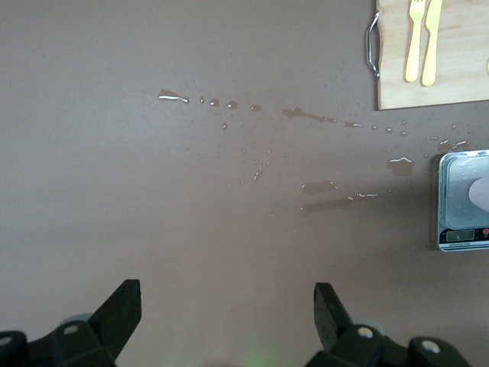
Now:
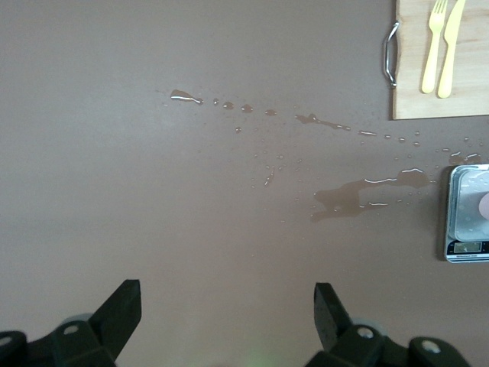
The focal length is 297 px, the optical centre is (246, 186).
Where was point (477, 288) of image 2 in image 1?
[472, 277]
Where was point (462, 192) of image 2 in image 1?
[451, 179]
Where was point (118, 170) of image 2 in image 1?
[110, 171]
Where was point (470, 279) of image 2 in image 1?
[465, 268]
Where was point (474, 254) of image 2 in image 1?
[467, 242]
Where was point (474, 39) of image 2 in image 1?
[455, 26]
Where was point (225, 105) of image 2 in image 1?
[212, 102]
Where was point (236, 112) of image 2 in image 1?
[222, 108]
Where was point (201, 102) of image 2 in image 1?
[188, 100]
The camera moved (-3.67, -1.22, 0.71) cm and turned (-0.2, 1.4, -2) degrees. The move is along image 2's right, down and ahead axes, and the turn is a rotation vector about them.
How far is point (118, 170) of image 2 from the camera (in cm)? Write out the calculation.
In image 1: (110, 171)
Lens distortion: small
With the camera's turn undone = (110, 171) rotated by (0.2, -1.4, 2) degrees = (102, 165)
Parallax in x = 102 − 118 = -16 px
Pixels from centre = 102 − 246 = -144 px
Depth = (focal length × move right − pixels from centre × move ahead) / parallax = (297 × (-3.67) − (-144) × 0.71) / (-16) = (-1089.99 − (-102.24)) / (-16) = -987.75 / (-16) = 61.7 cm
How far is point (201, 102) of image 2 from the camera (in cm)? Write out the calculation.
In image 1: (188, 100)
Lens distortion: small
With the camera's turn undone = (188, 100) rotated by (0.2, -1.4, 2) degrees = (183, 96)
Parallax in x = 183 − 201 = -18 px
Pixels from centre = 183 − 246 = -63 px
Depth = (focal length × move right − pixels from centre × move ahead) / parallax = (297 × (-3.67) − (-63) × 0.71) / (-18) = (-1089.99 − (-44.73)) / (-18) = -1045.26 / (-18) = 58.1 cm
